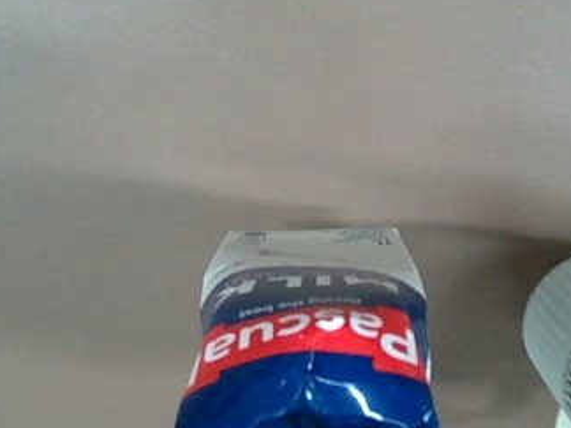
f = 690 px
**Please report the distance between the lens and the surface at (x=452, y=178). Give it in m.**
0.344 m

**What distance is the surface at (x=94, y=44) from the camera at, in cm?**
34.5 cm

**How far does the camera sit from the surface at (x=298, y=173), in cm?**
35.1 cm

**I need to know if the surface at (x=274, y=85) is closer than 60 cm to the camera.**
Yep

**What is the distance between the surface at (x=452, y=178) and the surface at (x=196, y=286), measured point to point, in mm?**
146 mm

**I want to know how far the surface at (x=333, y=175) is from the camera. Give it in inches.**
13.8 in

